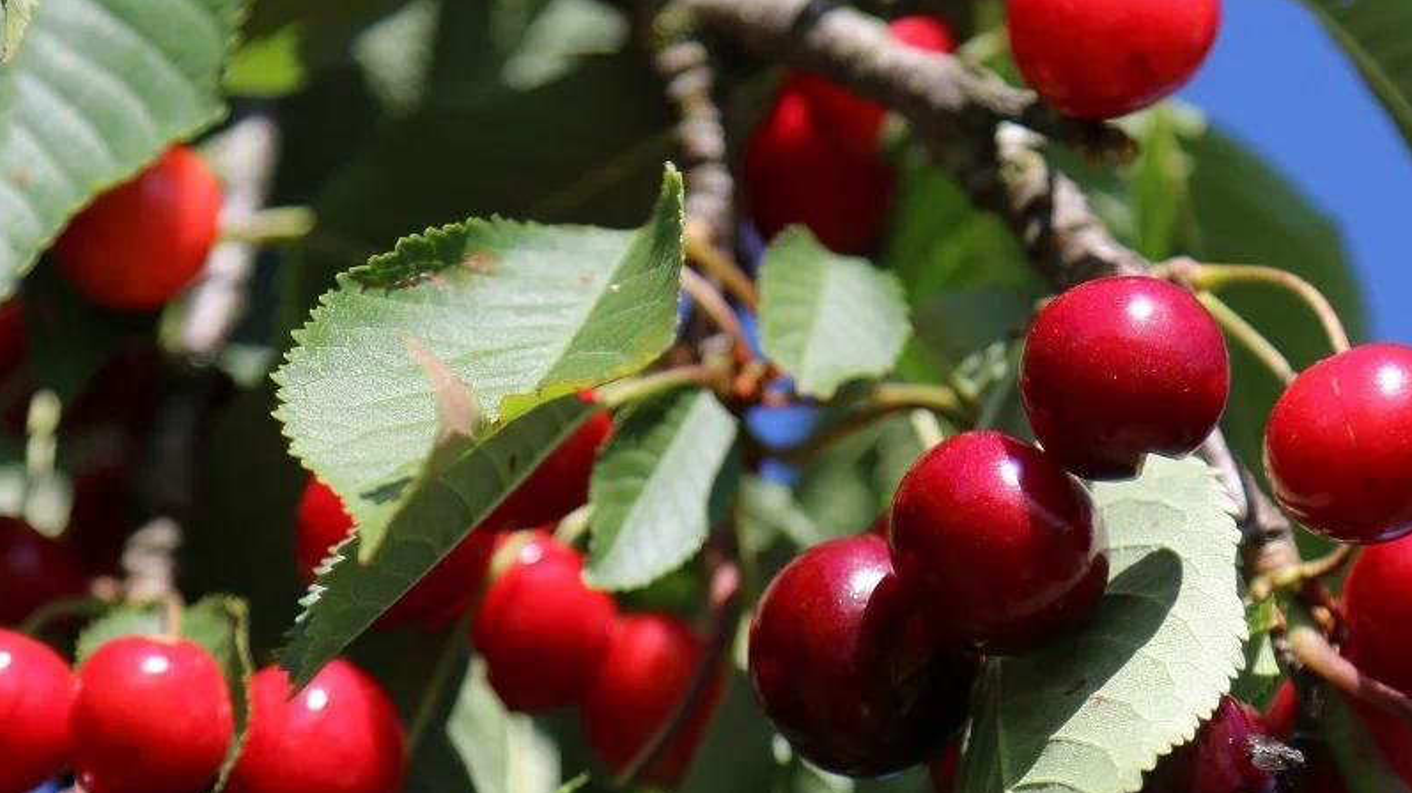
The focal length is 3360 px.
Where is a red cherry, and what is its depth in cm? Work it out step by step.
Pixel: (854, 662)
Edge pixels: (791, 560), (918, 762)
Span in the image = √((918 − 791)² + (762 − 560)²) = 239 px
Actual span ≈ 2.3 cm
Distance from the camera = focal length × actual span ÷ span in the image = 3360 × 2.3 ÷ 239 = 32.3 cm
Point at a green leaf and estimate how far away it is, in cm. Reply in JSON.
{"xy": [1083, 730], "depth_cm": 30.0}
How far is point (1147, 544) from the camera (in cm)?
31.6
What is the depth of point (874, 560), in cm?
32.3
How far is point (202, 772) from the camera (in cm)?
34.9
